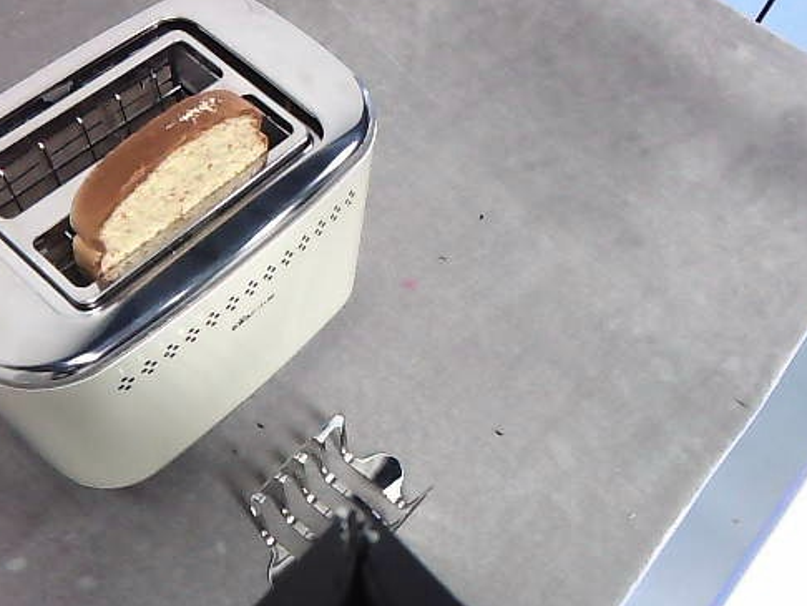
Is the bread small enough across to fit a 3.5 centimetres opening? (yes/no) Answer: No
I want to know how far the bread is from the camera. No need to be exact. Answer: 34 centimetres
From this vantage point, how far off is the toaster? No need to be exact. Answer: 35 centimetres
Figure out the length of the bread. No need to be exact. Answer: 10 centimetres
